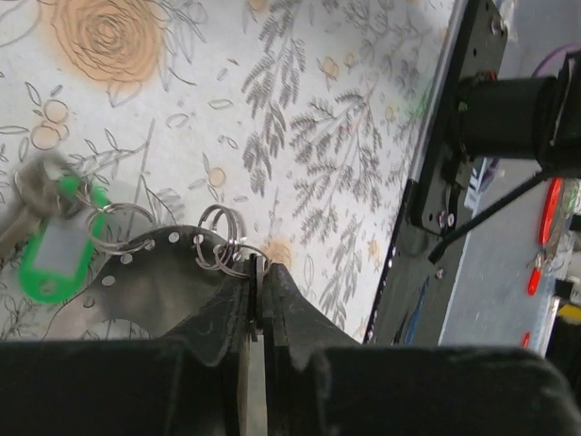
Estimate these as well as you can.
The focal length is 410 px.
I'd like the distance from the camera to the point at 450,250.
The camera is 15.0in from the point at 450,250.
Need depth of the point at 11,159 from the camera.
Approximately 5.4in.
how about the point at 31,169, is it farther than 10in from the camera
no
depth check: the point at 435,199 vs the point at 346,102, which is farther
The point at 435,199, by depth.
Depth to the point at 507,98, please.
It's roughly 12.0in from the lens.
